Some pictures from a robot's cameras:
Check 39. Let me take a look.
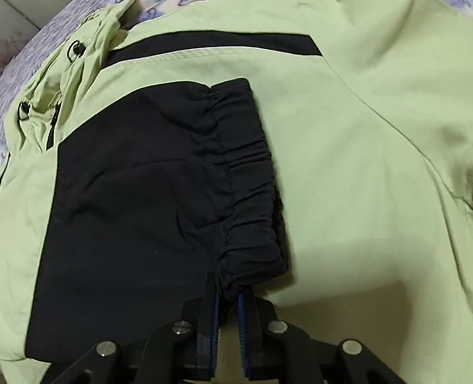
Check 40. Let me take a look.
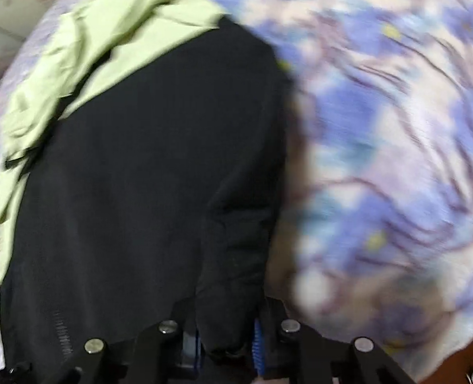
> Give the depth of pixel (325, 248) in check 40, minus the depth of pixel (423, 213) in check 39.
3.0 cm
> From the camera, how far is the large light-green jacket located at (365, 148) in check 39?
10.8 cm
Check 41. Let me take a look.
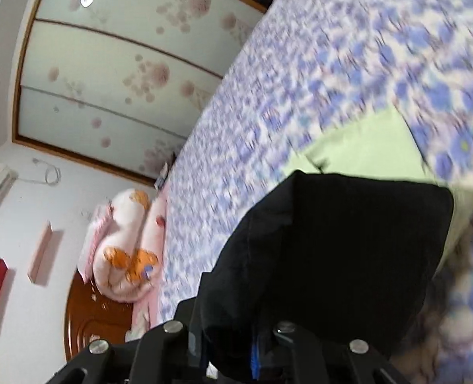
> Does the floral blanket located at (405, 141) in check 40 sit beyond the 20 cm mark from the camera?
no
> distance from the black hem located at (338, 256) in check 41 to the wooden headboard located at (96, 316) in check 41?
167.9 cm
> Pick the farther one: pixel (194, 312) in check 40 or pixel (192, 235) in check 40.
pixel (192, 235) in check 40
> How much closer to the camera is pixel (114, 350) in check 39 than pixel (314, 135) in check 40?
7.6 cm
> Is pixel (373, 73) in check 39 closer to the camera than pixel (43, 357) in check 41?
yes
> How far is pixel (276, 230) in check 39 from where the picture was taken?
10.5 cm
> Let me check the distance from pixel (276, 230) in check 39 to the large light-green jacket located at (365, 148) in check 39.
6.1 cm
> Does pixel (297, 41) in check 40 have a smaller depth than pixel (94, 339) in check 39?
no
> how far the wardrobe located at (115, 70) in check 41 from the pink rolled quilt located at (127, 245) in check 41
153.7 cm
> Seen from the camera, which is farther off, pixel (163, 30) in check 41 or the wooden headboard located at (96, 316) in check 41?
pixel (163, 30) in check 41
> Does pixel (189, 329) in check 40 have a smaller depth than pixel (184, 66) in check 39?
yes
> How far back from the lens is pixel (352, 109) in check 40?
12.5 cm
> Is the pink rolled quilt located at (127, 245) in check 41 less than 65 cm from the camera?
no
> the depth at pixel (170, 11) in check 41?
151.1 cm
